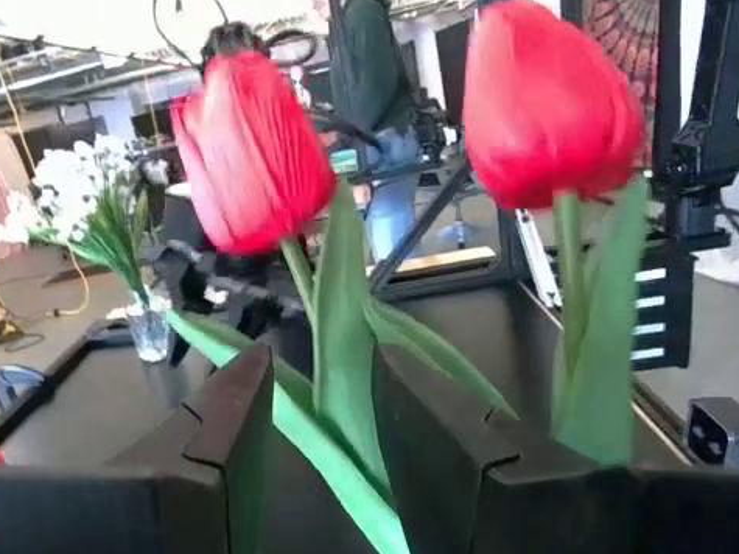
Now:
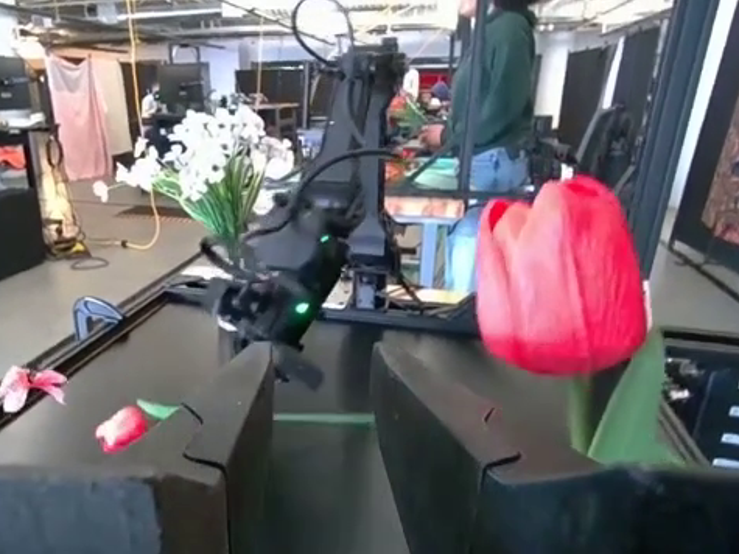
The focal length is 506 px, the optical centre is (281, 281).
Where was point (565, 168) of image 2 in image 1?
[448, 131]
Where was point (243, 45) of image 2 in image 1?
[133, 92]
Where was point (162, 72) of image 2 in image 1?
[54, 134]
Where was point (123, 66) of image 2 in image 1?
[14, 137]
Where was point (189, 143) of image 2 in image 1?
[57, 184]
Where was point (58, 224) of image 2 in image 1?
out of view
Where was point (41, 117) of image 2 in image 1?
out of view
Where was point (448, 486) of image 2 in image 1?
on the gripper
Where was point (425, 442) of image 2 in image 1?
on the gripper
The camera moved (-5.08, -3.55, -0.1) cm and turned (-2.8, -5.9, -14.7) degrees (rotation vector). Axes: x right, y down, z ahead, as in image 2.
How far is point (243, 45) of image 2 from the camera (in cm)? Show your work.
Match in image 1: (133, 92)
Lens distortion: small
Corrected for the turn = (133, 92) rotated by (2.8, 5.9, 14.7) degrees = (241, 42)
Shift in y = 42 - 45 = -3 px, too small to triangulate
Estimated depth ≈ 460.3 cm
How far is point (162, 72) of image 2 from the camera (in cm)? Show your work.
Match in image 1: (54, 134)
Lens distortion: small
Corrected for the turn = (54, 134) rotated by (2.8, 5.9, 14.7) degrees = (156, 67)
Shift in x = 156 - 162 = -6 px, too small to triangulate
Estimated depth ≈ 472.4 cm
